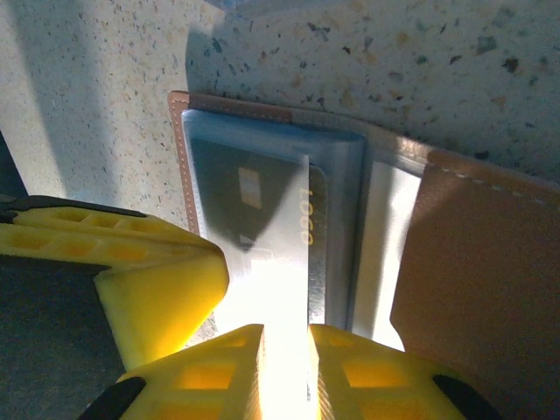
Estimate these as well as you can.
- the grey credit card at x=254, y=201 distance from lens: 9.8cm
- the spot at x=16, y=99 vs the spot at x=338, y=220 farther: the spot at x=16, y=99
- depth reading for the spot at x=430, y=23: 6.4cm
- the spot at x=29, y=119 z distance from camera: 33.2cm
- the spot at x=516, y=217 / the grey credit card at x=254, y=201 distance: 6.2cm
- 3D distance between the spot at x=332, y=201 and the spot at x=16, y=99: 39.6cm
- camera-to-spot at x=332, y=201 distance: 8.1cm
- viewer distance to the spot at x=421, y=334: 8.6cm
